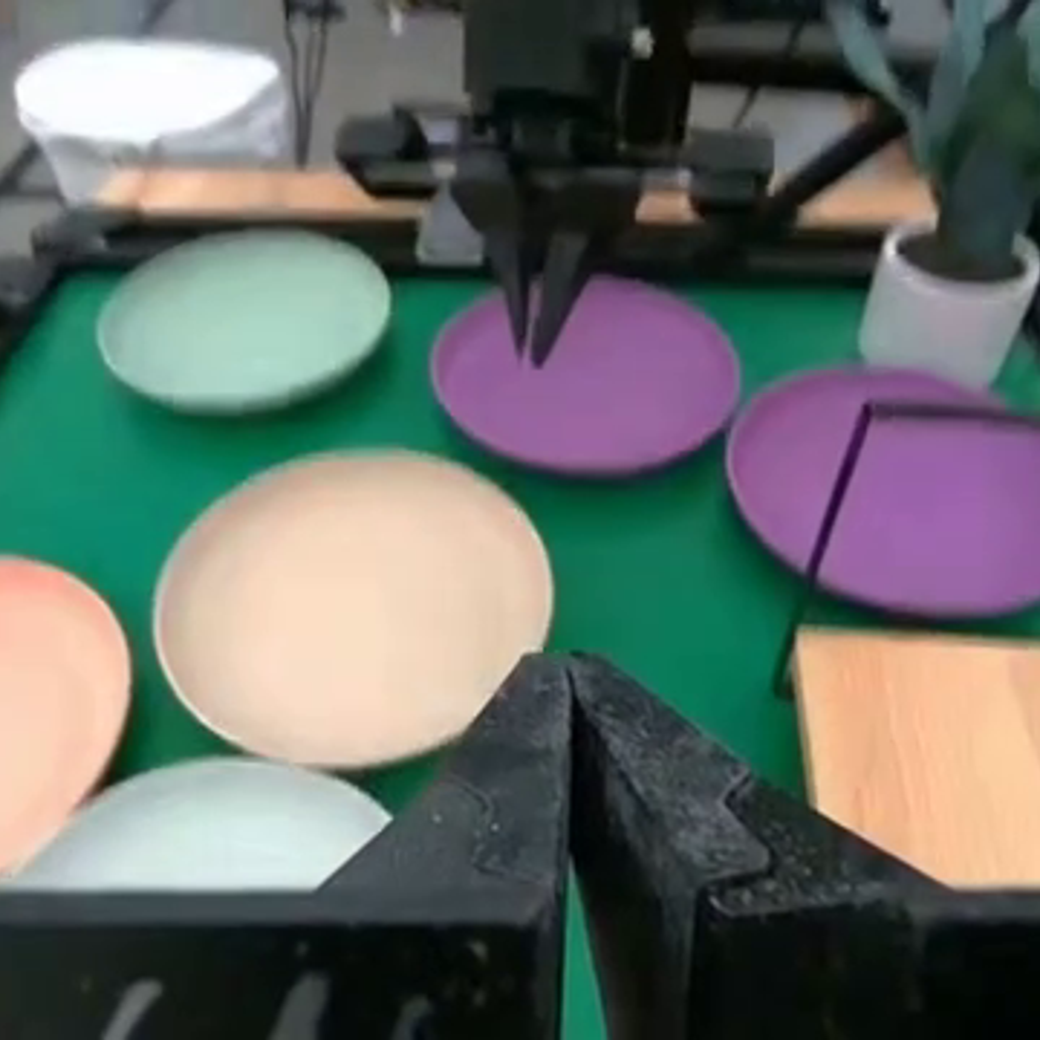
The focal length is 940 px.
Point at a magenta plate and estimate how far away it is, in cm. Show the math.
Position in the image: (605, 414)
Edges: (442, 403), (736, 356)
Apparent span = sqrt((736 - 442)^2 + (403 - 356)^2) = 298 px
Real span: about 19.5 cm
Distance from the camera = focal length * real span / apparent span = 940 * 19.5 / 298 = 61.5 cm
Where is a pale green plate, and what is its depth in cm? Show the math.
Position in the image: (247, 319)
Edges: (99, 322), (385, 322)
Apparent span = 385 - 99 = 286 px
Real span: about 19.9 cm
Distance from the camera = focal length * real span / apparent span = 940 * 19.9 / 286 = 65.4 cm
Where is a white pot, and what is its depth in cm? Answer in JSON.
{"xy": [940, 327], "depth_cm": 58.3}
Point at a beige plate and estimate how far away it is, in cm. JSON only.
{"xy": [353, 582], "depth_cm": 51.0}
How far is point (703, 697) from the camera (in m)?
0.460
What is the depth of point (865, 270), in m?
0.701
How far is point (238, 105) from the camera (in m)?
1.518
